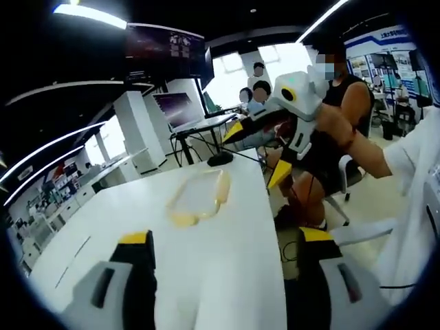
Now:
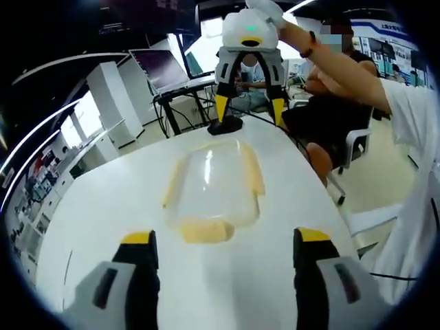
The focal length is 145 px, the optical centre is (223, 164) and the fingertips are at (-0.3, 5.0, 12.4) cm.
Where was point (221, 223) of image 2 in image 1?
[193, 216]
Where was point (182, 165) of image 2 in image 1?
[182, 186]
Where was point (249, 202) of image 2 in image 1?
[214, 206]
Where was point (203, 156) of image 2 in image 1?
[197, 180]
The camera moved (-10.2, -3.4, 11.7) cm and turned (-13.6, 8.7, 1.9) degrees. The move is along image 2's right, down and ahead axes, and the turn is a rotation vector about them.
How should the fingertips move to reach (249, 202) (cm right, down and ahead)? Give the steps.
In image 1: (214, 206)
Lens distortion: small
With the camera's turn undone = (214, 206) rotated by (13.6, -8.7, -1.9) degrees = (193, 172)
Parallax in x = 193 - 249 = -56 px
Pixels from centre = 193 - 223 = -30 px
Depth = (focal length · move right - pixels from centre · move ahead) / parallax = (145 · (-10.2) - (-30) · 11.7) / (-56) = (-1479 - (-351)) / (-56) = -1128 / (-56) = 20.1 cm
Right of the camera ≈ 3.8 cm
Down from the camera ≈ 5.5 cm
From the fingertips = (right, down, depth) - fingertips = (3.8, 5.5, 20.1) - (-0.3, 5.0, 12.4) = (4.1, 0.5, 7.7) cm
Would the fingertips close on that exact spot? no
